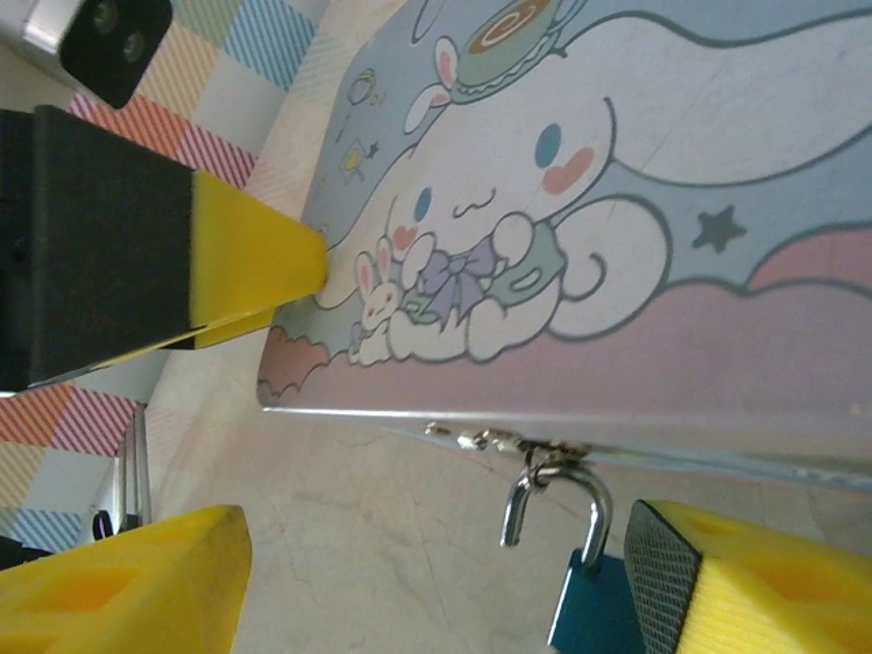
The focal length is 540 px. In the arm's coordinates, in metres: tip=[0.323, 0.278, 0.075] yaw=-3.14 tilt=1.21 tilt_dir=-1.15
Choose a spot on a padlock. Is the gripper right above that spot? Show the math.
Padlock: at (596, 616)
Where the gripper would land: (559, 553)
Gap right in the picture ≈ 0.004 m
Gap up in the picture ≈ -0.012 m
Picture right, in the arm's axes = (cos(yaw), sin(yaw)) = (cos(-3.14), sin(-3.14)) = (-1.000, -0.002)
Picture up, in the arm's axes = (-sin(yaw), cos(yaw)) = (0.002, -1.000)
Move = gap right · picture right + gap up · picture up = 0.004 · (-1.000, -0.002) + (-0.012) · (0.002, -1.000) = (-0.004, 0.012) m
Target = tip + move = (0.323, 0.278) + (-0.004, 0.012) = (0.319, 0.290) m
Distance to move = √((-0.004)² + 0.012²) = 0.013 m
Lined up (within 0.02 m)? 0.013 < 0.02, so yes
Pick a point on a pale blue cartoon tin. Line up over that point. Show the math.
Pale blue cartoon tin: at (641, 205)
Where the gripper would land: (559, 553)
Gap right in the picture ≈ 0.053 m
Gap up in the picture ≈ 0.030 m
Picture right, in the arm's axes = (cos(yaw), sin(yaw)) = (cos(-3.14), sin(-3.14)) = (-1.000, -0.002)
Picture up, in the arm's axes = (-sin(yaw), cos(yaw)) = (0.002, -1.000)
Move = gap right · picture right + gap up · picture up = 0.053 · (-1.000, -0.002) + 0.030 · (0.002, -1.000) = (-0.053, -0.030) m
Target = tip + move = (0.323, 0.278) + (-0.053, -0.030) = (0.270, 0.248) m
Distance to move = √((-0.053)² + (-0.030)²) = 0.061 m
Lined up already (within 0.02 m)? 0.061 ≥ 0.02, so no
